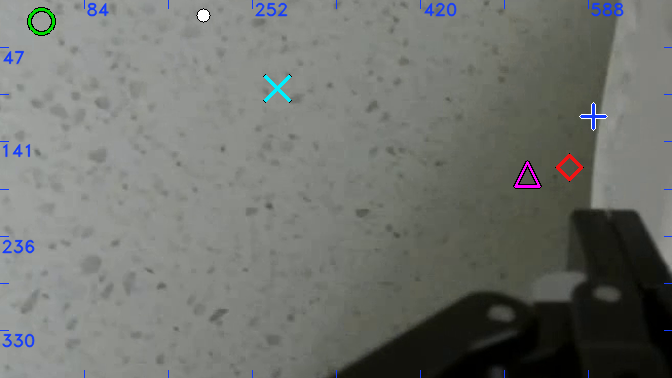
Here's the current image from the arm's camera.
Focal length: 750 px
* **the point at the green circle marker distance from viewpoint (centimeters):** 19.7
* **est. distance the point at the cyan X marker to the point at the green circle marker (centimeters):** 6.4
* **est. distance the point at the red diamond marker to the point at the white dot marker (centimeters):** 16.4
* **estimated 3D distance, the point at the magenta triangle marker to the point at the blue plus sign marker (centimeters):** 3.9
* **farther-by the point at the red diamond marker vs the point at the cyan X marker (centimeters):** 7.2
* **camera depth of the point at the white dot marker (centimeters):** 21.3
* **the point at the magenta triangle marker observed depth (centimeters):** 29.2
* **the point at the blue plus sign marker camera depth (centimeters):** 29.9
